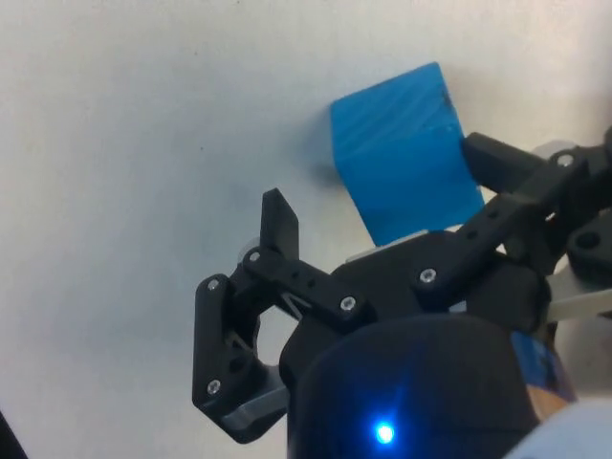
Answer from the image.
the spot at pixel (x=168, y=214) camera distance (cm):
30.6
the spot at pixel (x=306, y=115) camera distance (cm):
26.6
the spot at pixel (x=576, y=382) camera distance (cm):
39.2
the spot at pixel (x=388, y=219) camera distance (cm):
23.0
the spot at pixel (x=169, y=84) camera distance (cm):
25.8
